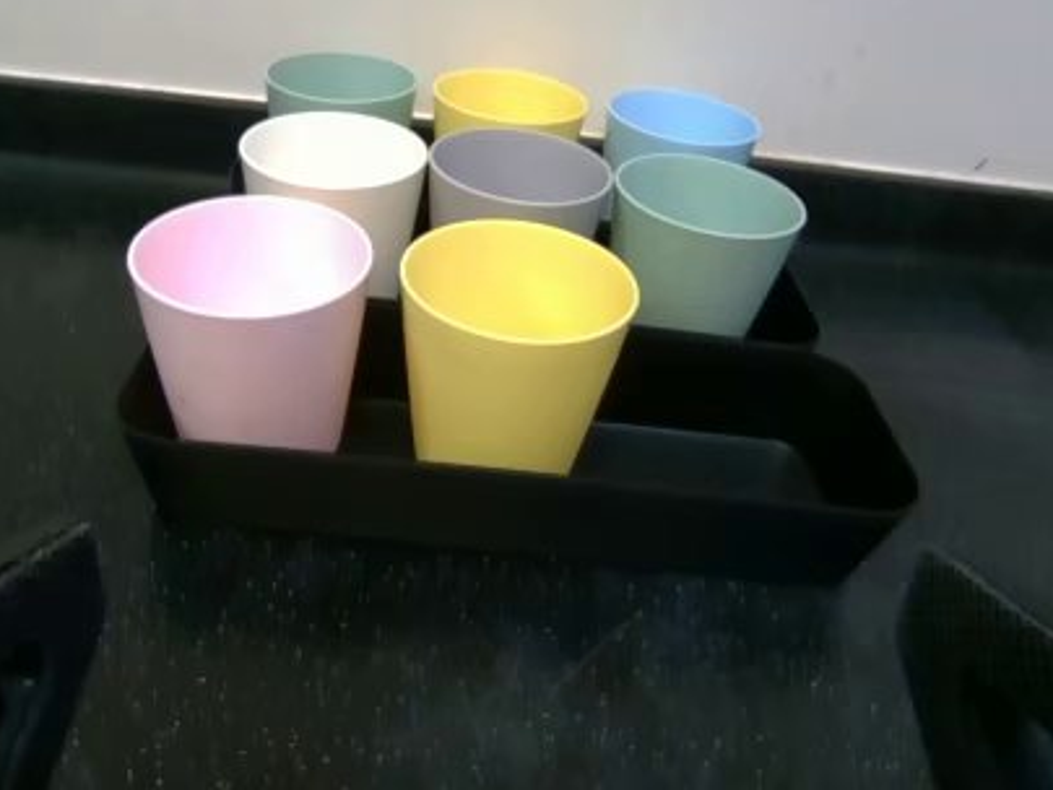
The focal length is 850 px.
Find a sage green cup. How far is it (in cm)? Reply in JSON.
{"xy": [716, 203], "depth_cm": 36.0}
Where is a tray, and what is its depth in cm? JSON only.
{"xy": [791, 453], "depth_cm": 33.9}
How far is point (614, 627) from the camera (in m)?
0.27
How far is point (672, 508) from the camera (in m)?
0.26
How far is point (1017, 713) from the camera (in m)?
0.07
